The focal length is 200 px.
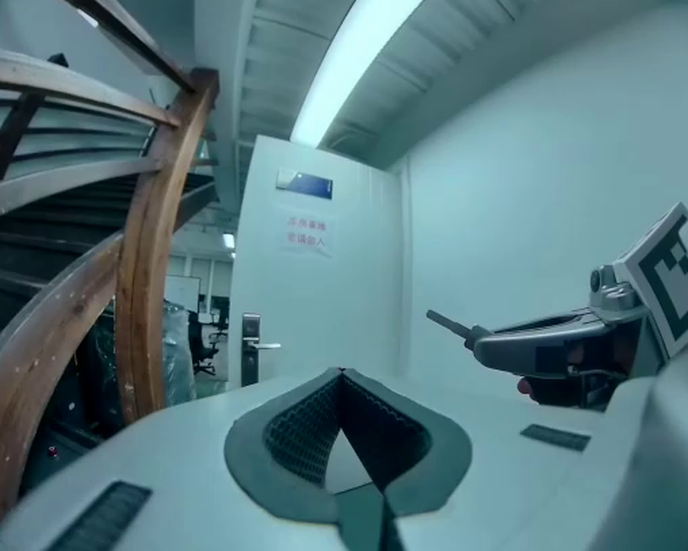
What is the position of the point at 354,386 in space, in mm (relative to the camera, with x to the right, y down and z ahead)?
(5, 55, 94)

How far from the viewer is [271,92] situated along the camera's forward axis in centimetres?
105.6

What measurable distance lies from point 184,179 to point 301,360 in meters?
0.98

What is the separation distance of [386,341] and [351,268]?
1.429 feet

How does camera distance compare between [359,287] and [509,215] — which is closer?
[509,215]

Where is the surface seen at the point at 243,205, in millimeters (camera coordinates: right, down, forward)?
(-440, -308, 811)

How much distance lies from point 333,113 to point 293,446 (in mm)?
1307

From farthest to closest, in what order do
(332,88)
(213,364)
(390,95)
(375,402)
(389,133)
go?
(213,364) → (389,133) → (390,95) → (332,88) → (375,402)

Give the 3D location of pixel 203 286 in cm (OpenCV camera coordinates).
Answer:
(-301.2, 24.6, 388.6)

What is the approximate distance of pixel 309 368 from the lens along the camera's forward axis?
879 millimetres

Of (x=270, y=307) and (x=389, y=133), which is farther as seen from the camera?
(x=389, y=133)

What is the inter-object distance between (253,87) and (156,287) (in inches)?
53.49

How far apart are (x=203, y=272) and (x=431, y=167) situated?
459.6 cm

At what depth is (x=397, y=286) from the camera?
110.8 cm

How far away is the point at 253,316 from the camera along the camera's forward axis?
0.80 m

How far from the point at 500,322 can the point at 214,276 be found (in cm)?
472.8

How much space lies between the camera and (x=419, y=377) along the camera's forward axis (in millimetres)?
957

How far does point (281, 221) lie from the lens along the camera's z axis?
2.876 ft

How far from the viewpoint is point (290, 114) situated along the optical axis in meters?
1.27

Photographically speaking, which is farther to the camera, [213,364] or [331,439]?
[213,364]

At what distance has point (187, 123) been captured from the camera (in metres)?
0.62

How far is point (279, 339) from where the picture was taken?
83.8 cm

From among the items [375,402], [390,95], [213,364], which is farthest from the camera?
[213,364]
